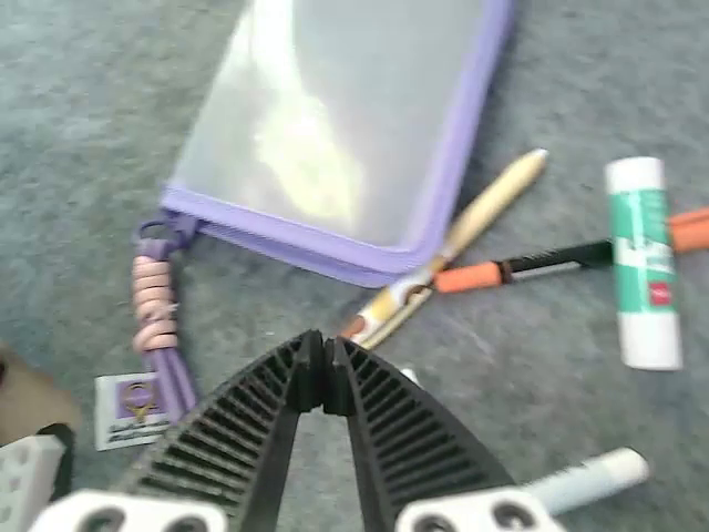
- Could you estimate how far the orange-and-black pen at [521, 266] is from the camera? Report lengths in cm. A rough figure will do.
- It's about 22 cm away.
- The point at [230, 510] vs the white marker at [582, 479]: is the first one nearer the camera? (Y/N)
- Y
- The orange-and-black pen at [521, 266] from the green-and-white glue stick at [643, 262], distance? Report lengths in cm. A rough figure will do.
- That's roughly 5 cm.
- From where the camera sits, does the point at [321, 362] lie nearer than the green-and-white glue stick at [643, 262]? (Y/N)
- Y
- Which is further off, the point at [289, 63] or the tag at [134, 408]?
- The point at [289, 63] is further away.
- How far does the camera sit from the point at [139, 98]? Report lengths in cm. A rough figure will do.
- The depth is 28 cm.
